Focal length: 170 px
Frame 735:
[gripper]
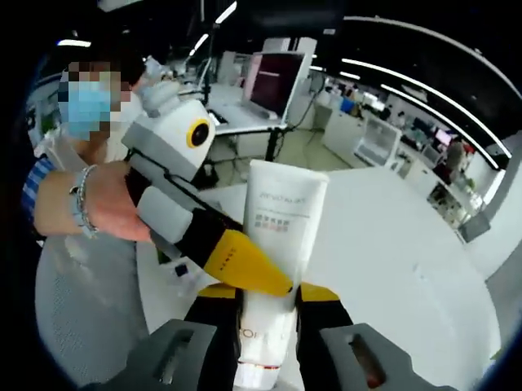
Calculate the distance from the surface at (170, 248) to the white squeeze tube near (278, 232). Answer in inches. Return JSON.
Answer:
{"estimate_in": 2.7}
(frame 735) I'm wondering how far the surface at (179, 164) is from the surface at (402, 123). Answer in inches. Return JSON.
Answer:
{"estimate_in": 228.1}
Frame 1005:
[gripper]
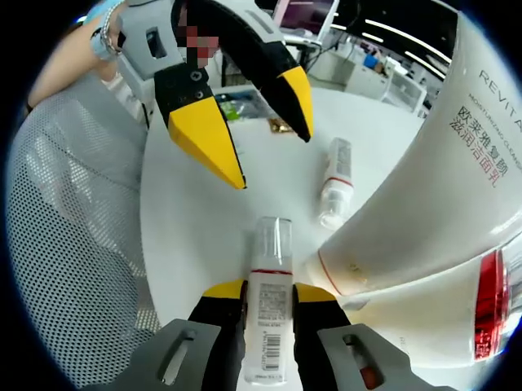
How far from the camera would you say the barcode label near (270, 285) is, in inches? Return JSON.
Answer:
{"estimate_in": 3.9}
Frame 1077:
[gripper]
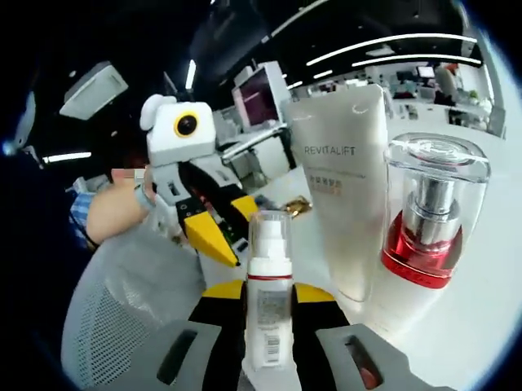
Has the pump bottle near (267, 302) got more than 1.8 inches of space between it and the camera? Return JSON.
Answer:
{"estimate": true}
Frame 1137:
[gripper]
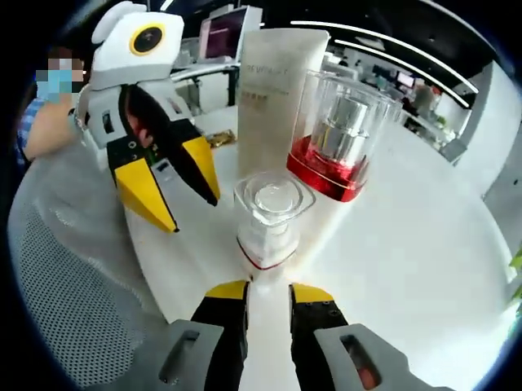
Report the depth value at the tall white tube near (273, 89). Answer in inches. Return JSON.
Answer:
{"estimate_in": 3.1}
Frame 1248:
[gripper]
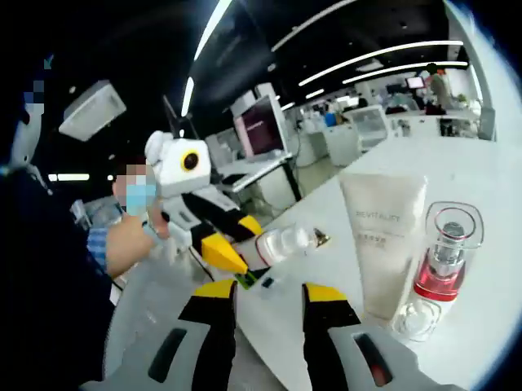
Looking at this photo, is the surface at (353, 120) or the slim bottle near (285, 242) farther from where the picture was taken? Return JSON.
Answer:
{"estimate": "surface at (353, 120)"}
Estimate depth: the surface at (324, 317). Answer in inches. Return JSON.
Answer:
{"estimate_in": 2.4}
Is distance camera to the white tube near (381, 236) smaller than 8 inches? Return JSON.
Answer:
{"estimate": true}
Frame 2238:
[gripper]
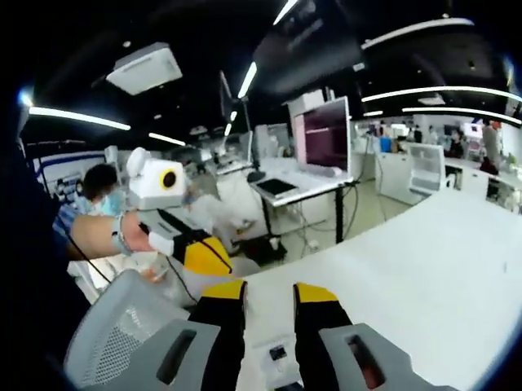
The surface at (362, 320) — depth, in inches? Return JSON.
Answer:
{"estimate_in": 7.7}
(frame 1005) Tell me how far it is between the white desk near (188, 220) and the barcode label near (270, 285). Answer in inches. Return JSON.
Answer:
{"estimate_in": 3.6}
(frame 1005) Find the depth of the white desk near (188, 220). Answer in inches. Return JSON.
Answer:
{"estimate_in": 5.6}
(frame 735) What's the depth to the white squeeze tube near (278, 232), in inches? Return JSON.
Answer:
{"estimate_in": 3.6}
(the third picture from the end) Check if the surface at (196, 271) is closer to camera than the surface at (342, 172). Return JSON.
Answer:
{"estimate": false}
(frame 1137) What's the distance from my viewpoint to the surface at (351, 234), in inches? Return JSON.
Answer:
{"estimate_in": 8.0}
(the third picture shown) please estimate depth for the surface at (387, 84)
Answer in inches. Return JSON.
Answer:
{"estimate_in": 133.1}
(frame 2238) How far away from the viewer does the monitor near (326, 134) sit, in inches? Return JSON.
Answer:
{"estimate_in": 20.5}
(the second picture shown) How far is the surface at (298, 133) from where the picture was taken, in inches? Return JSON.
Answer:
{"estimate_in": 4.1}
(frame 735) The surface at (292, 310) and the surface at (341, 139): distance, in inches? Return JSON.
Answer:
{"estimate_in": 114.2}
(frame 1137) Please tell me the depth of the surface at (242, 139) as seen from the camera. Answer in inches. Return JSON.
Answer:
{"estimate_in": 4.5}
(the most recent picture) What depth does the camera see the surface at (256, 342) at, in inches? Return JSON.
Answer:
{"estimate_in": 7.8}
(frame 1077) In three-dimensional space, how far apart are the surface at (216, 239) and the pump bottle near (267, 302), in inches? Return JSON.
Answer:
{"estimate_in": 2.2}
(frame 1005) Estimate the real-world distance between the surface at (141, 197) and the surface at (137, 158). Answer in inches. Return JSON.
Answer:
{"estimate_in": 3.0}
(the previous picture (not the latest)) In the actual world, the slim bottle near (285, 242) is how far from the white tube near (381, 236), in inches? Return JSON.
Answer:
{"estimate_in": 2.9}
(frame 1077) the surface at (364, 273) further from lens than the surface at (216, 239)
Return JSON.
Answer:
{"estimate": false}
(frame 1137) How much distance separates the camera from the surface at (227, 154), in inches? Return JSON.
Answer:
{"estimate_in": 11.3}
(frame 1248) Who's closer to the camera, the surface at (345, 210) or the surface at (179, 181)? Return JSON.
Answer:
{"estimate": "surface at (179, 181)"}
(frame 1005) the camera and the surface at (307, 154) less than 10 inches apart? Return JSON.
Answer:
{"estimate": true}
